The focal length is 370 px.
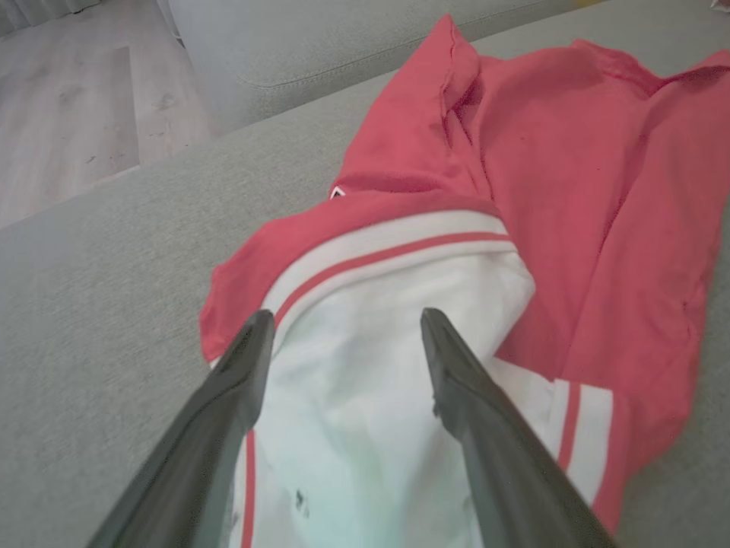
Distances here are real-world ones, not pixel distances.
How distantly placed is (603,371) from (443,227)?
0.265 feet

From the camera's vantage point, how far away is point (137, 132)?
1146 millimetres

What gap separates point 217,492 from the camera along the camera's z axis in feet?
0.205

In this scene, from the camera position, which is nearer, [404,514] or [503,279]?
[404,514]

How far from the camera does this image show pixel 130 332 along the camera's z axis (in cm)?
18.4

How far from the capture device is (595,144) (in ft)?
0.698

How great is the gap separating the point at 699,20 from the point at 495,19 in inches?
9.84

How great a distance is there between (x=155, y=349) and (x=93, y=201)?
0.186 meters

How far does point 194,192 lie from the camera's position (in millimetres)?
262

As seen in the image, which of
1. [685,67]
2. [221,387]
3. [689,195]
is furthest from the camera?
[685,67]

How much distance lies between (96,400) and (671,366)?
0.784 ft

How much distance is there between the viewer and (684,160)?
194mm

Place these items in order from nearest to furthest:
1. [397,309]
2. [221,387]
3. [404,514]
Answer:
[221,387], [404,514], [397,309]

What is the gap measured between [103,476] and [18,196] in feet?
4.197

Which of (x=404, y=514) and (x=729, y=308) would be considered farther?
(x=729, y=308)

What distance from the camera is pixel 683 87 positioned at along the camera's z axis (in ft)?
0.736

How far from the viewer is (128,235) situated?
0.239m

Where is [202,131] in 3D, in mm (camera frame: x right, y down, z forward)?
(-482, -424, 1086)

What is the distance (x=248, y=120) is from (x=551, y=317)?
48.3 cm

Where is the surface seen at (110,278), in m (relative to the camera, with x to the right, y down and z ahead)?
(-0.153, 0.002, 0.213)

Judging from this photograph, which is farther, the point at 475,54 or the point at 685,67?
the point at 685,67

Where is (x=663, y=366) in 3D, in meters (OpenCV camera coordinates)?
(0.108, 0.033, 0.135)

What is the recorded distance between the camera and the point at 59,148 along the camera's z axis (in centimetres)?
115.2
